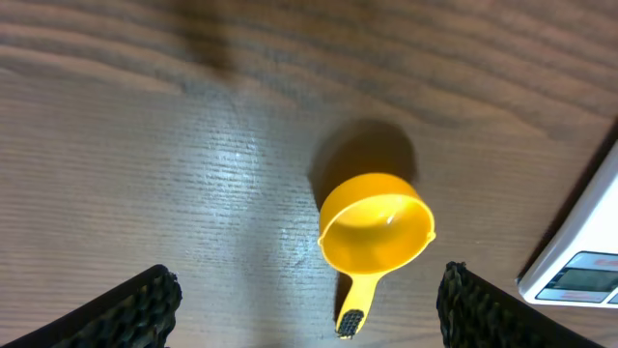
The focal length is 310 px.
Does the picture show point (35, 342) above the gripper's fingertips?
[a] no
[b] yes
a
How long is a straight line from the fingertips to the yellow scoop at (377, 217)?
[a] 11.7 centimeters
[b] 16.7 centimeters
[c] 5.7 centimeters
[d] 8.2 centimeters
a
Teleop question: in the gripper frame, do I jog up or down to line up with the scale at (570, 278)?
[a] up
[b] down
b
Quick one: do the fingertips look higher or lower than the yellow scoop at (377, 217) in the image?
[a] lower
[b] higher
a
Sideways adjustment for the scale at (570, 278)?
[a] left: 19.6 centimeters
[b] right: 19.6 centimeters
b
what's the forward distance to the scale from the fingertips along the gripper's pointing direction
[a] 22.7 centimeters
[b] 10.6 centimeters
b
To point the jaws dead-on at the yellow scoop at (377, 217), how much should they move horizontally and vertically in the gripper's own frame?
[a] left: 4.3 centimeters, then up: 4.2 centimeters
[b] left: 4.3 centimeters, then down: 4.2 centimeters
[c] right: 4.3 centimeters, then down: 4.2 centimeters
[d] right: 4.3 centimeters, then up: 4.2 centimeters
c
